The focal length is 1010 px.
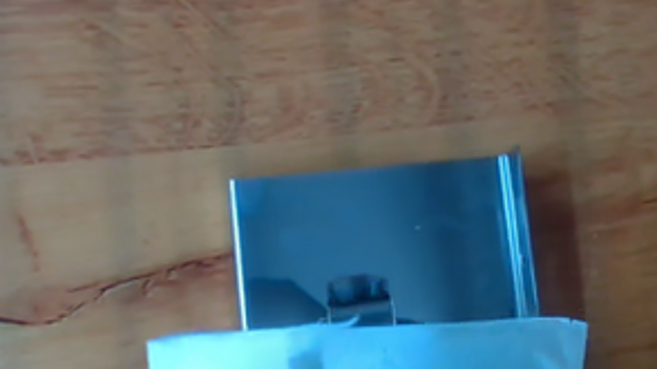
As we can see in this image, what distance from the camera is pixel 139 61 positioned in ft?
1.187

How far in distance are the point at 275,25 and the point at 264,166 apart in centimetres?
5.0

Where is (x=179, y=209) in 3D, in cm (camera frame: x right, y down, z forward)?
(-5.1, 0.9, 35.4)

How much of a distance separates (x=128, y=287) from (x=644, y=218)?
0.591ft

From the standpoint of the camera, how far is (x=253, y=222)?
347 mm

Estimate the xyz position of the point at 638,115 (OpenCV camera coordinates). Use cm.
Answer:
(10.8, -2.4, 34.9)

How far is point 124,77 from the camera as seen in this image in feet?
1.185

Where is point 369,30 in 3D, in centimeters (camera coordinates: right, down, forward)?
(1.5, -5.4, 35.9)

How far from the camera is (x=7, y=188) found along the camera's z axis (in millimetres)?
358

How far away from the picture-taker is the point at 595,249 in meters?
0.344

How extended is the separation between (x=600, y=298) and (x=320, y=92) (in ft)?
0.396

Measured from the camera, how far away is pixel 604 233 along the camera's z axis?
344 mm

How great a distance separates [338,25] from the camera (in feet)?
1.182

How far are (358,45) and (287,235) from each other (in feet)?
0.237

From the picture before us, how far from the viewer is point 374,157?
353mm

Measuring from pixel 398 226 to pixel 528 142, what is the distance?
0.055m

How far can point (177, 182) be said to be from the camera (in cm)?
35.5

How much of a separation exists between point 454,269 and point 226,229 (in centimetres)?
8.0
